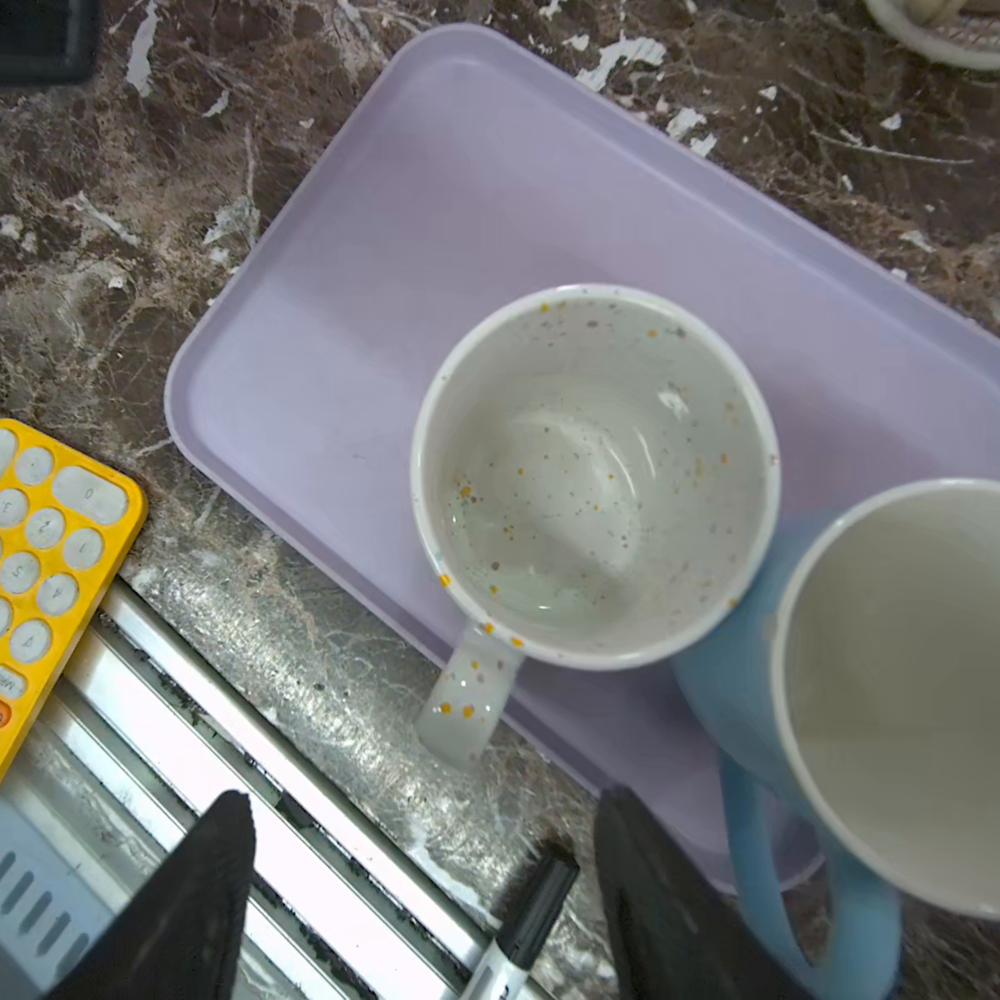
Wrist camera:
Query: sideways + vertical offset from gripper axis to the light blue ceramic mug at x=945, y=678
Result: 14.9 cm right, 2.6 cm down
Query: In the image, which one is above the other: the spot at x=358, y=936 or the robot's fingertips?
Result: the robot's fingertips
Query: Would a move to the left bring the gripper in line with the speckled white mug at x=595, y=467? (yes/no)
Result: no
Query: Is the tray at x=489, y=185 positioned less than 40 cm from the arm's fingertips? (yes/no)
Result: yes
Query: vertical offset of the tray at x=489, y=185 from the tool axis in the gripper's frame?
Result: 9.2 cm up
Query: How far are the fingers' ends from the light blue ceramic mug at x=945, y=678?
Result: 16.2 cm
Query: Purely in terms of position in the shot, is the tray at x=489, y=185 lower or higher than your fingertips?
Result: higher
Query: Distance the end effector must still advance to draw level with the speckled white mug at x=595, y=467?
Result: 14.7 cm
